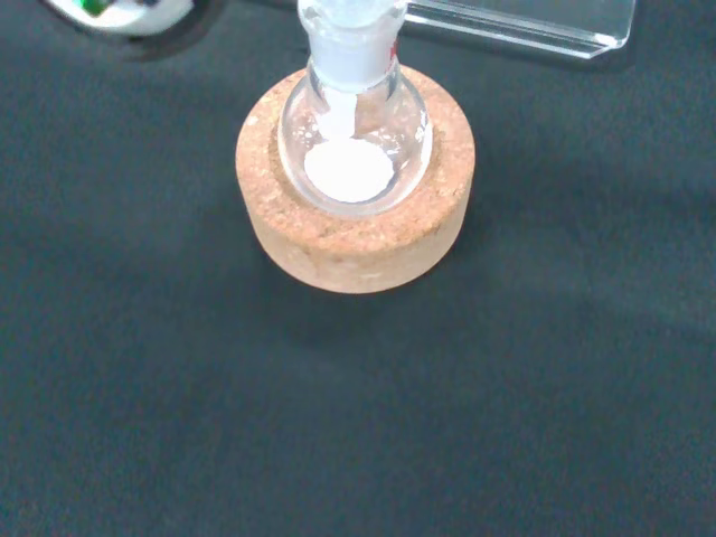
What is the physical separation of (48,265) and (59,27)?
115 mm

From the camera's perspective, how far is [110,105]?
0.887 feet

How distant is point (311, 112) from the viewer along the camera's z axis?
0.654 ft

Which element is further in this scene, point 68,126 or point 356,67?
point 68,126

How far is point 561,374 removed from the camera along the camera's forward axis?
21.9 cm

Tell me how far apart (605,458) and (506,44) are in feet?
0.551

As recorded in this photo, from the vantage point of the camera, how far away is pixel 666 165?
25.5 cm

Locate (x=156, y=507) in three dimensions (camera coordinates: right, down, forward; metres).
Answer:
(-0.060, 0.070, 0.202)

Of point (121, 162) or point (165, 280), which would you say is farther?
point (121, 162)

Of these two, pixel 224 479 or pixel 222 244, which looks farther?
pixel 222 244

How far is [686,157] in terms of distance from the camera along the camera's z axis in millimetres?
257

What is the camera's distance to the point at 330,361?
0.726 feet

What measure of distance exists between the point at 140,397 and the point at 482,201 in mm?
135

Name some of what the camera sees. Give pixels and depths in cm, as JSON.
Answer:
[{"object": "flask", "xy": [354, 123], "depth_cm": 19.6}]

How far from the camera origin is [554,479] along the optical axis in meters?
0.204

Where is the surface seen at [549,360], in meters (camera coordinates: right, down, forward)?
(0.061, 0.029, 0.221)

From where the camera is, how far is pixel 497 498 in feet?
0.663

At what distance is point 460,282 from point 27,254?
0.494 ft
